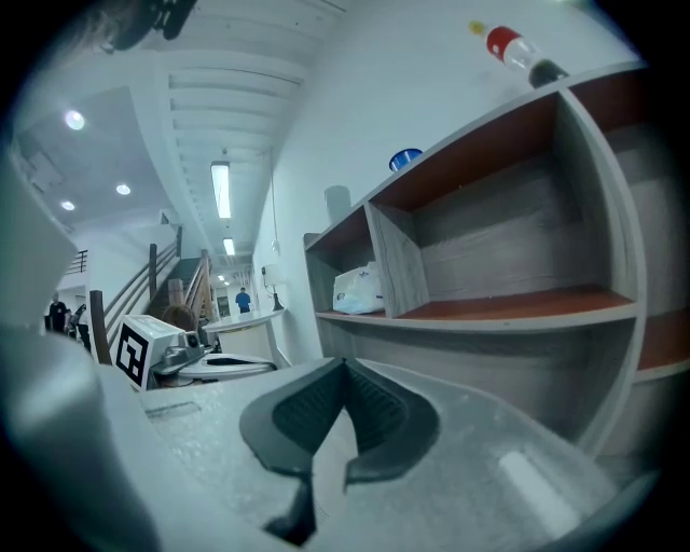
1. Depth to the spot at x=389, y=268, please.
It's roughly 266 mm from the lens.
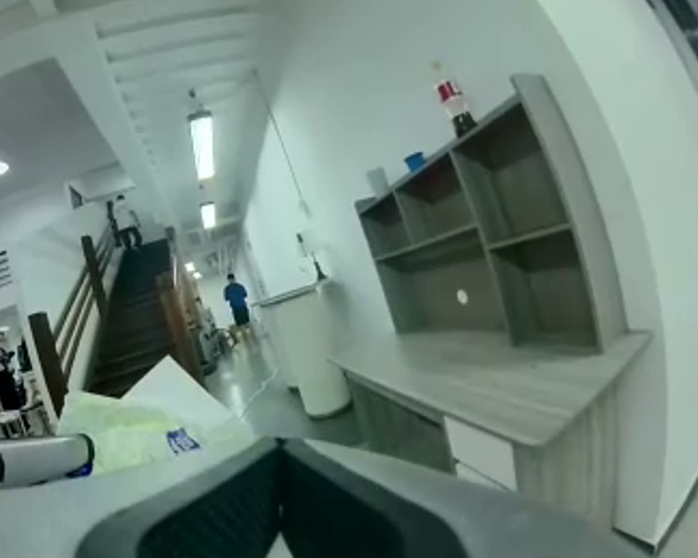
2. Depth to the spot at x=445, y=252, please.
It's roughly 1175 mm from the lens.
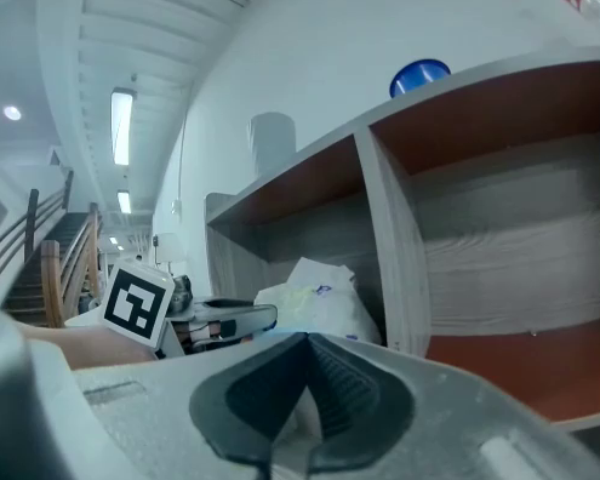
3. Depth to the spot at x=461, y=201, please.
It's roughly 160 mm from the lens.
